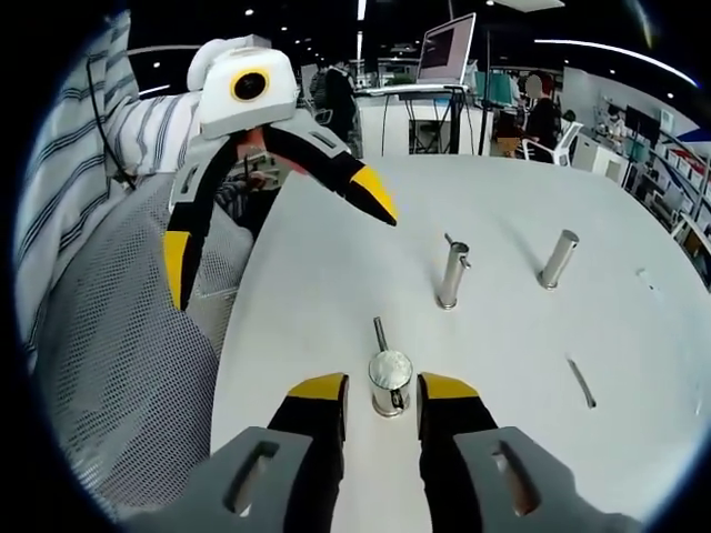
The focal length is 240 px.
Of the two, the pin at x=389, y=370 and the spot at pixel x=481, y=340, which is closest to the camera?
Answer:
the pin at x=389, y=370
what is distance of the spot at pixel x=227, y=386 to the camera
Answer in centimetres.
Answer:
15.0 centimetres
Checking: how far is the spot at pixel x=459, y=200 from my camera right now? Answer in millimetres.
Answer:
327 millimetres
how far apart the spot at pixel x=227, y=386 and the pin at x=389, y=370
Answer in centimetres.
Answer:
14.6 centimetres
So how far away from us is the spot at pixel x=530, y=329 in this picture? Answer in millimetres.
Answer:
167 millimetres
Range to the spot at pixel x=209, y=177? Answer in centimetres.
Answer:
12.5 centimetres
